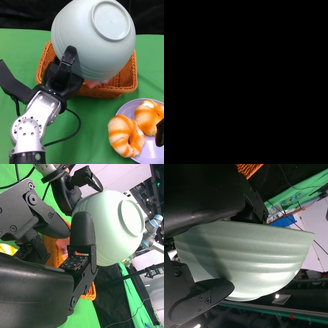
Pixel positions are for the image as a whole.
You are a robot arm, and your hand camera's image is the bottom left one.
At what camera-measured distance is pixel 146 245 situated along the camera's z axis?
159.9 centimetres

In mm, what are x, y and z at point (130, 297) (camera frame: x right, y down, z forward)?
(307, 325, 848)

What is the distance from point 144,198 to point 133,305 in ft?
17.94

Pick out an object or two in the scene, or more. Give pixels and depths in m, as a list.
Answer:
- basket (55, 247): 0.368 m
- bowl (114, 225): 0.274 m

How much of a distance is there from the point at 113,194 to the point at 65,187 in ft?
0.37

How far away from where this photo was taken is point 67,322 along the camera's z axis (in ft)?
1.26

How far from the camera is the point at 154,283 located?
58.80 inches

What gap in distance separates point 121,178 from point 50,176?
2751mm

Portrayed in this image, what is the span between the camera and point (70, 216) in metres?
0.35

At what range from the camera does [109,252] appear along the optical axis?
0.961 ft

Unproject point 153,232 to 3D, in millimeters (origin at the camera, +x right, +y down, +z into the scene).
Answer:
(657, -128, 1241)

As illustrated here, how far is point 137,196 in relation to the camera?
519.3cm

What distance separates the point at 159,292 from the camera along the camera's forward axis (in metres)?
1.66

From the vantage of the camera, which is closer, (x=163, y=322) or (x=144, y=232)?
(x=144, y=232)

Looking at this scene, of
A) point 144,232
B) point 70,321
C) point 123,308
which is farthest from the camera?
point 144,232

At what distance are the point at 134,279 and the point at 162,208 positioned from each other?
5.28m

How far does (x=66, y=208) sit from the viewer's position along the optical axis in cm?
32.4

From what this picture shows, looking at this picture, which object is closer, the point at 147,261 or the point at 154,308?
the point at 154,308
